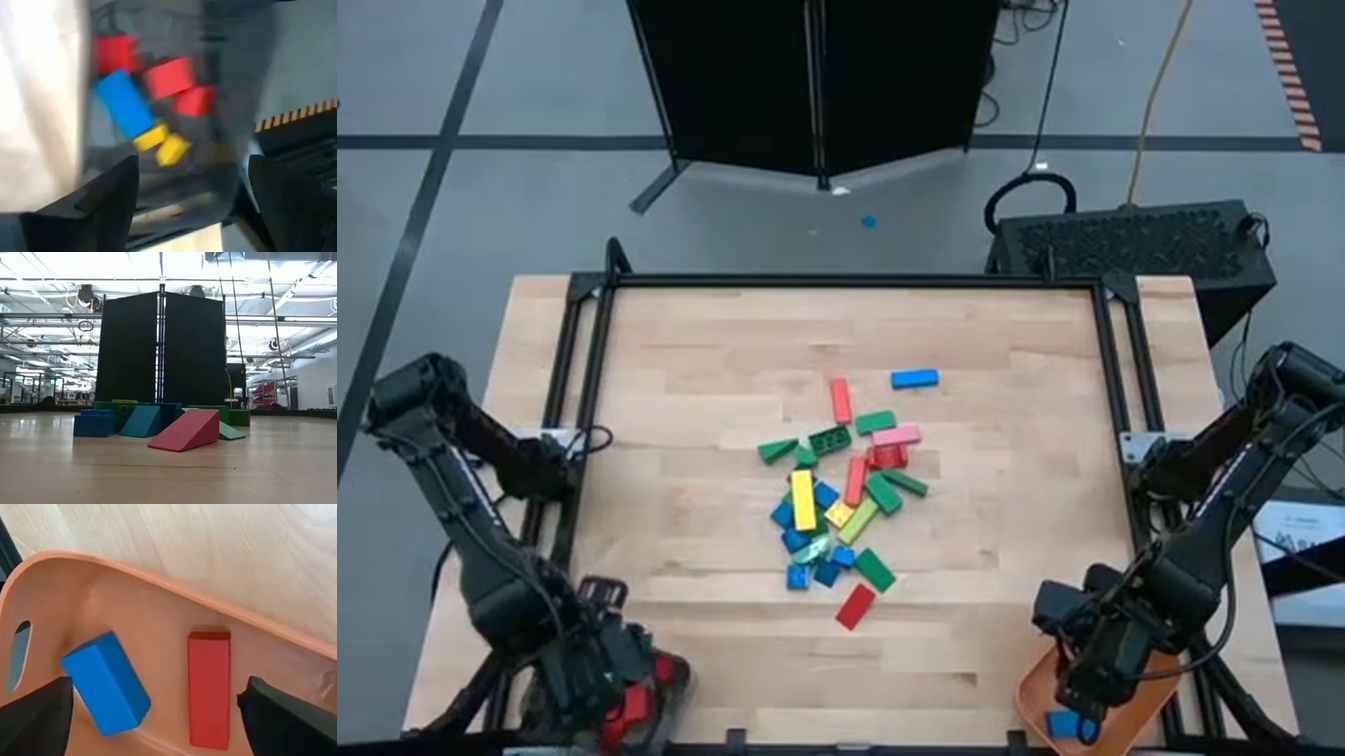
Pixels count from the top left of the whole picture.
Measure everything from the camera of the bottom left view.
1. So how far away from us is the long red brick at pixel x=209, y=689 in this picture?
8.0 inches
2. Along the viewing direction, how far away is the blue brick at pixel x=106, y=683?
7.9 inches
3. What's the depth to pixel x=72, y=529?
8.2 inches
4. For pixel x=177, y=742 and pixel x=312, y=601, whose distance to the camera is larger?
Pixel x=177, y=742
